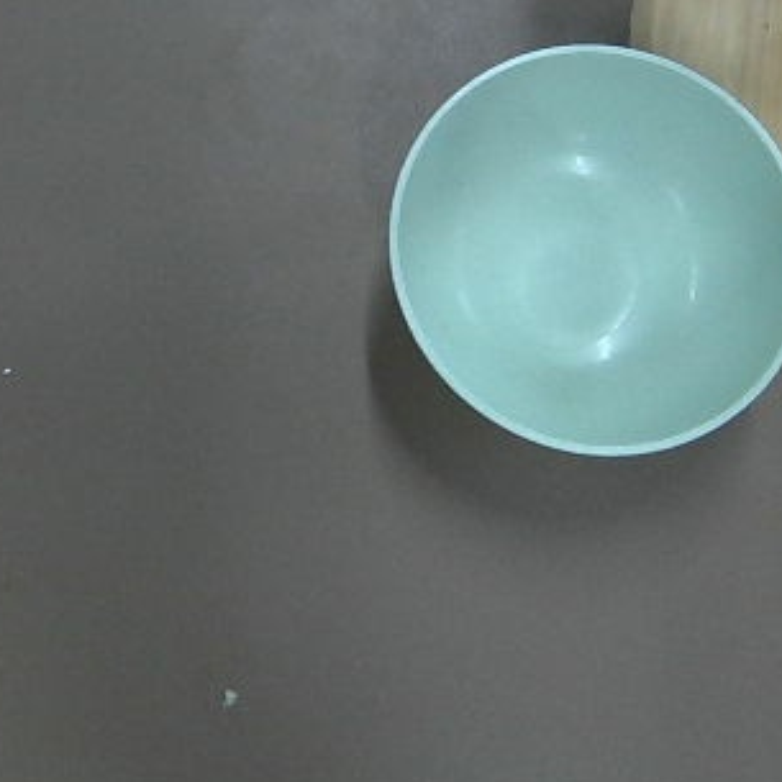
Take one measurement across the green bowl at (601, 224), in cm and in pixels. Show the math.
Real span ≈ 13.3 cm
Edges: (601, 47), (601, 452)
Span in the image = 452 - 47 = 405 px
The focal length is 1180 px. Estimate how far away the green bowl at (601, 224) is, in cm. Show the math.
Depth = focal length * real span / span in the image = 1180 * 13.3 / 405 = 38.8 cm
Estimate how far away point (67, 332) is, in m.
0.433
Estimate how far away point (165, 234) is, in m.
0.440
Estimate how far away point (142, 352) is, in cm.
43.1
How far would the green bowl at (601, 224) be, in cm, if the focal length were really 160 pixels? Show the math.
Depth = focal length * real span / span in the image = 160 * 13.3 / 405 = 5.3 cm
